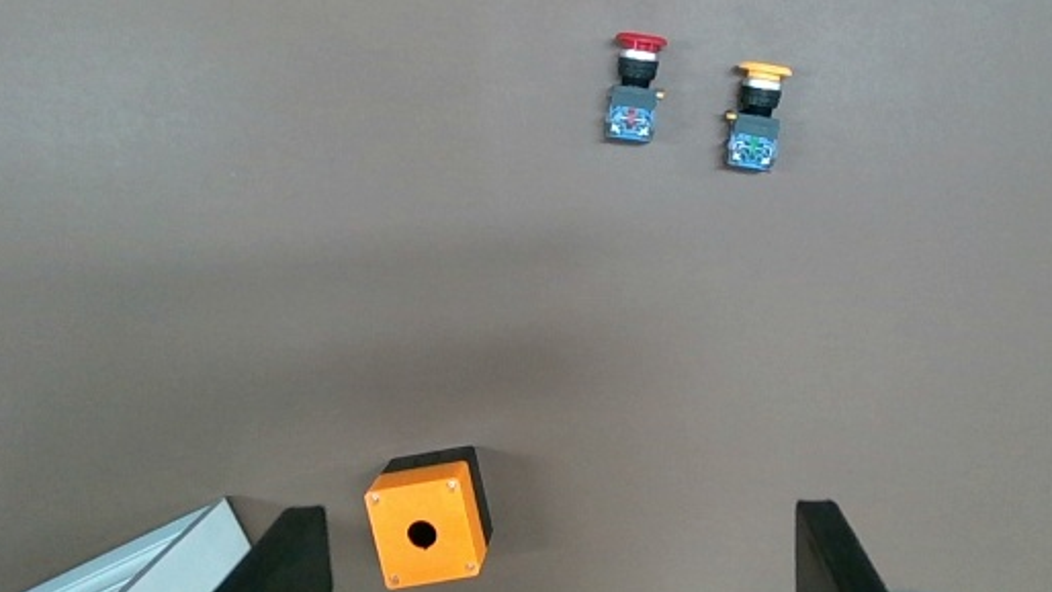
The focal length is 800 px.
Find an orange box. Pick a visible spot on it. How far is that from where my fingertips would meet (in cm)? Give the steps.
Where the fingertips would meet: pixel (562, 517), depth: about 16.4 cm
Orange box: pixel (426, 502), depth: about 57.9 cm
Forward = object depth - fingertip depth = 57.9 - 16.4 = 41.5 cm
Right of the fingertips: about -12.7 cm
Down from the fingertips: about 14.1 cm
Straight-line distance = sqrt(forward^2 + right^2 + down^2) = sqrt(41.5^2 + (-12.7)^2 + 14.1^2) = 45.6 cm
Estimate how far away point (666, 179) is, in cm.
60.8
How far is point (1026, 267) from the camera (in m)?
0.610
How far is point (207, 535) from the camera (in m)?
0.604
